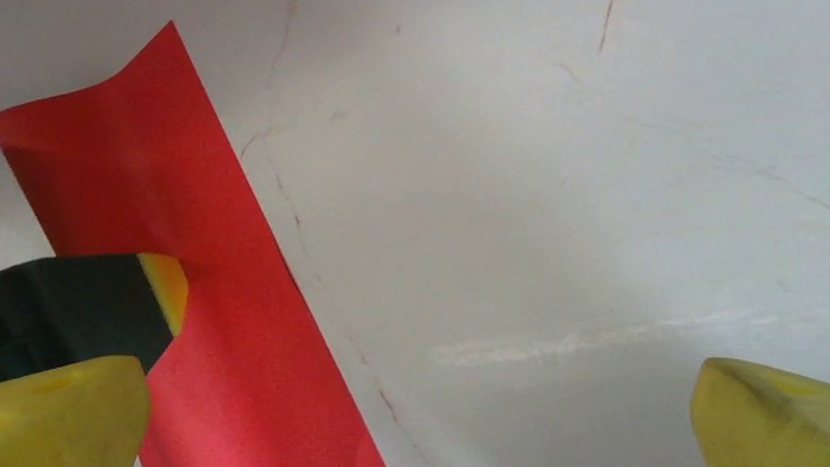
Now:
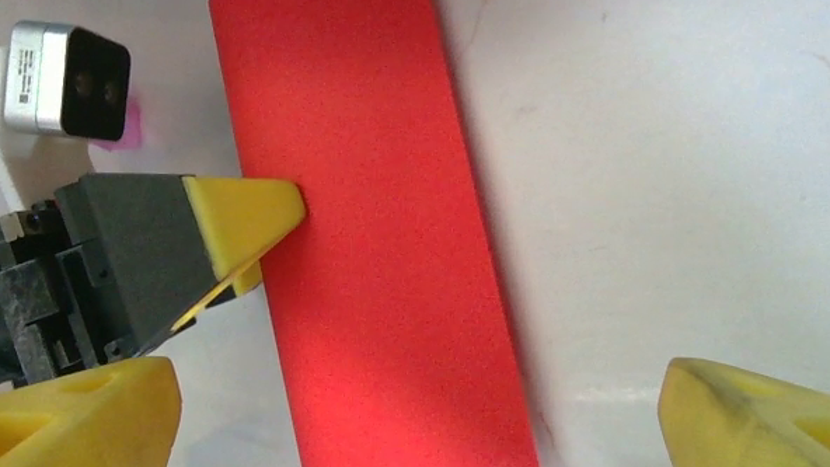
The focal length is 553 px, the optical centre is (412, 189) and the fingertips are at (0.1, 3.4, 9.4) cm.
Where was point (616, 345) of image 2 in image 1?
[439, 323]
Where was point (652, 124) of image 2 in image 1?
[446, 124]
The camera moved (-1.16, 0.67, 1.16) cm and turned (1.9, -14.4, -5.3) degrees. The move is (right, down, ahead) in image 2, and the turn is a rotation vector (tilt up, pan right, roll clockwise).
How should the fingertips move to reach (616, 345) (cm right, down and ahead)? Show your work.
In image 1: (439, 323)
Lens distortion: small
With the camera's turn undone = (439, 323) rotated by (-1.9, 14.4, 5.3) degrees = (569, 358)
Shift in x = 569 - 616 = -47 px
Pixels from centre = 569 - 412 = 157 px
Depth = (focal length * move right - pixels from centre * move ahead) / shift = (553 * (-1.16) - 157 * 1.16) / (-47) = (-641.48 - 182.12) / (-47) = -823.6 / (-47) = 17.5 cm
Right of the camera = (x - centre x) * depth / focal length = (616 - 412) * 17.5 / 553 = 6.5 cm
Down from the camera = (y - centre y) * depth / focal length = (345 - 189) * 17.5 / 553 = 4.9 cm
Offset = (right, down, depth) - fingertips = (6.5, 4.9, 17.5) - (0.1, 3.4, 9.4) = (6.4, 1.5, 8.1) cm
Between the fingers? no
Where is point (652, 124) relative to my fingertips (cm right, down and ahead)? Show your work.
In image 1: (446, 124)
Lens distortion: small
With the camera's turn undone = (446, 124) rotated by (-1.9, 14.4, 5.3) degrees = (596, 150)
Shift in x = 596 - 652 = -56 px
Pixels from centre = 596 - 412 = 184 px
Depth = (focal length * move right - pixels from centre * move ahead) / shift = (553 * (-1.16) - 184 * 1.16) / (-56) = (-641.48 - 213.44) / (-56) = -854.92 / (-56) = 15.3 cm
Right of the camera = (x - centre x) * depth / focal length = (652 - 412) * 15.3 / 553 = 6.6 cm
Down from the camera = (y - centre y) * depth / focal length = (124 - 189) * 15.3 / 553 = -1.8 cm
Offset = (right, down, depth) - fingertips = (6.6, -1.8, 15.3) - (0.1, 3.4, 9.4) = (6.5, -5.2, 5.9) cm
Between the fingers? no
